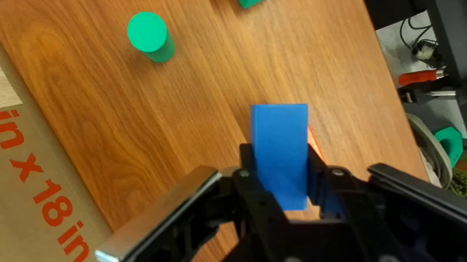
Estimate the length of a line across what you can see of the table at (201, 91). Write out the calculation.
Actual size ≈ 36.5 cm
Opposite edges: (46, 117), (384, 61)
Size in pixels = sqrt((384 - 46)^2 + (117 - 61)^2) = 343 px
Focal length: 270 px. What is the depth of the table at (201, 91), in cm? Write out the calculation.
Distance from the camera = focal length * actual size / size in pixels = 270 * 36.5 / 343 = 28.7 cm
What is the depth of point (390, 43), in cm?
112.1
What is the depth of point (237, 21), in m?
0.279
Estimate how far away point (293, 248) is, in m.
0.074
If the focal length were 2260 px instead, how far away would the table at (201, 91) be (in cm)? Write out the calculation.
Distance from the camera = focal length * actual size / size in pixels = 2260 * 36.5 / 343 = 240.5 cm
